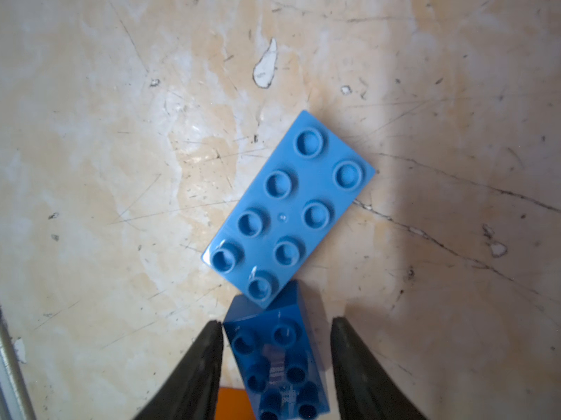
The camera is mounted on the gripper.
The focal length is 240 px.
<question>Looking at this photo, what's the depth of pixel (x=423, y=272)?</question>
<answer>Approximately 4.2 inches.</answer>
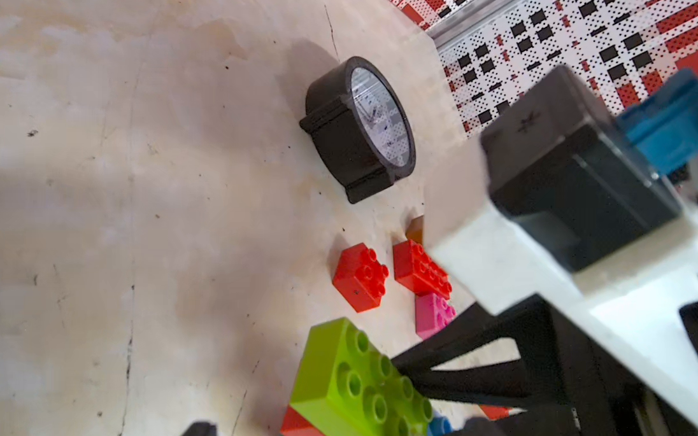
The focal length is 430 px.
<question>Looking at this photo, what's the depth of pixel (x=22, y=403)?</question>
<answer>Approximately 5.6 inches.</answer>
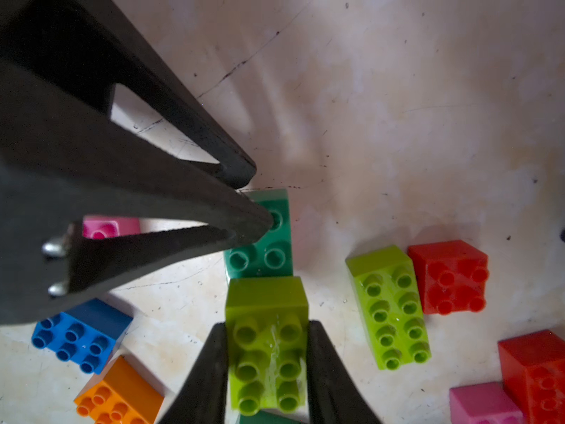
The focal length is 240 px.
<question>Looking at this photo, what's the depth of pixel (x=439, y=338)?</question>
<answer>Approximately 6.7 inches.</answer>
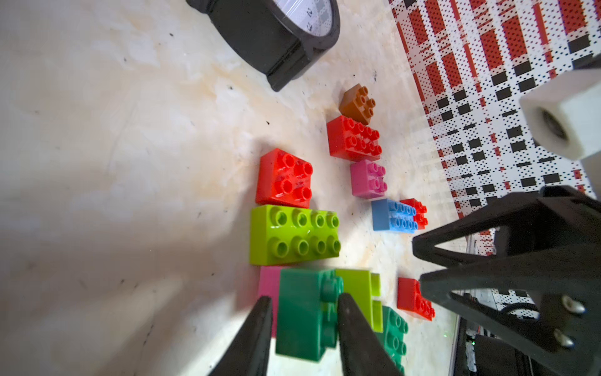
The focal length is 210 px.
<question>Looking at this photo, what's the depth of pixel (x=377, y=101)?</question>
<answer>Approximately 11.9 inches.</answer>
